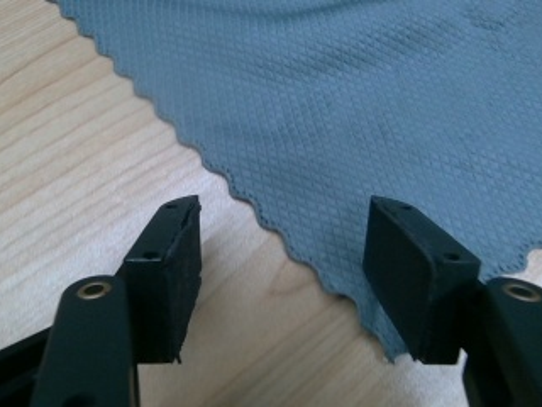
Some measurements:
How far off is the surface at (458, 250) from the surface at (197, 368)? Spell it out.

Seven centimetres

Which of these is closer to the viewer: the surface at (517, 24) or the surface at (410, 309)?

The surface at (410, 309)

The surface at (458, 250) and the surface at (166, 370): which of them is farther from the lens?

The surface at (166, 370)

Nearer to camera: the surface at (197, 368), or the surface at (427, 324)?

The surface at (427, 324)

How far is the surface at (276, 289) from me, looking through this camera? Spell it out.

Eleven centimetres

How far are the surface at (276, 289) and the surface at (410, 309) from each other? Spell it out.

Four centimetres

